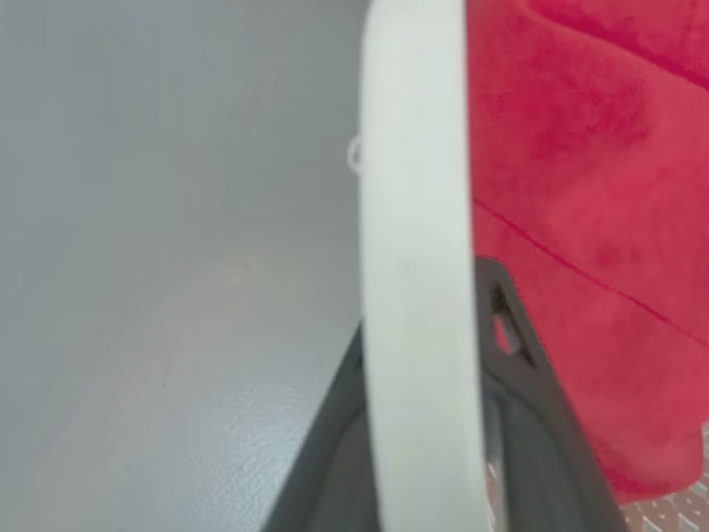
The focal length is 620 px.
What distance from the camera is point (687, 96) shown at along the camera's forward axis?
0.12 meters

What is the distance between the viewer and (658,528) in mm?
177

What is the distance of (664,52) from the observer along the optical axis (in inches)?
4.68

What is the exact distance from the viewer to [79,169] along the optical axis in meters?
0.23
